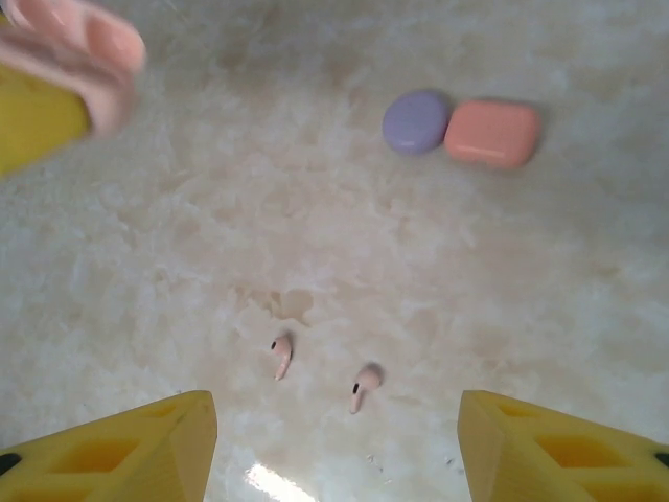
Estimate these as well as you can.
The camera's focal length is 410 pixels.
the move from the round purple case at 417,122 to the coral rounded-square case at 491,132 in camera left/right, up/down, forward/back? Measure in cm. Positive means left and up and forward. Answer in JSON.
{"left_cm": -4.6, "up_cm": -1.4, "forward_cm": -2.4}
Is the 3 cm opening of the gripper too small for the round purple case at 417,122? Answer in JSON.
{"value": true}
